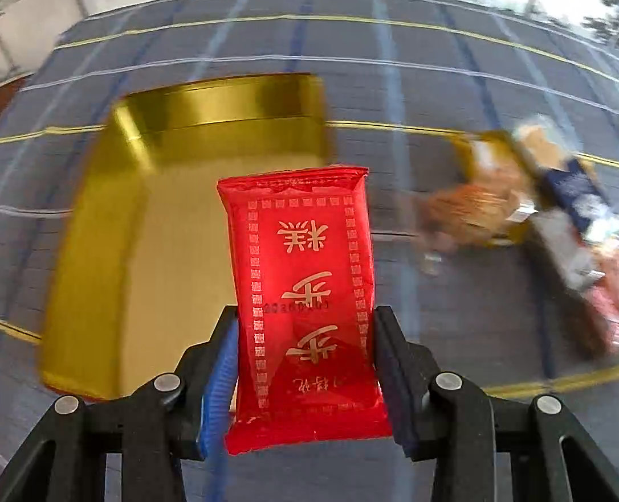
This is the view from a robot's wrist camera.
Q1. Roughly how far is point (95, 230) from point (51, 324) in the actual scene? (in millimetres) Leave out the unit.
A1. 83

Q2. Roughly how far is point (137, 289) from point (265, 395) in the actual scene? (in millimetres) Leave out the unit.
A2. 157

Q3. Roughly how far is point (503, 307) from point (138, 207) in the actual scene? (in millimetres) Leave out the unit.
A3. 278

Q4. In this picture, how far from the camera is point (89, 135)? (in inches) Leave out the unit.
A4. 11.7

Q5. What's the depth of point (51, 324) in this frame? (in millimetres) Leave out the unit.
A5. 162

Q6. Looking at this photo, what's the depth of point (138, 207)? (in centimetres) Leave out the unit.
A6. 25.2

